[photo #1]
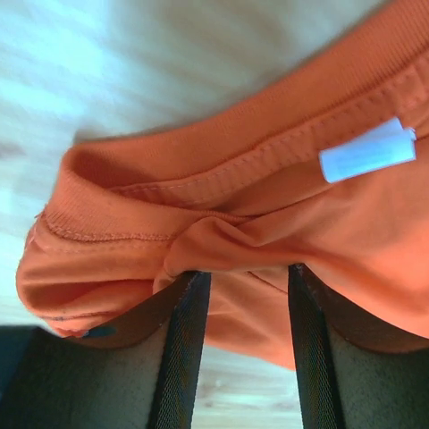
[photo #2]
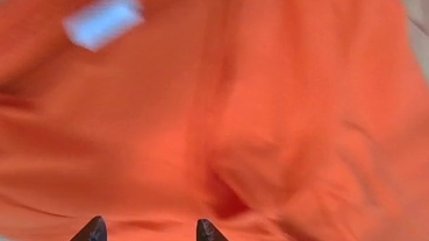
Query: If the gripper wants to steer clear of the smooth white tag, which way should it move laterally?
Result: right
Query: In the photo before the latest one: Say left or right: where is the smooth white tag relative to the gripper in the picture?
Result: right
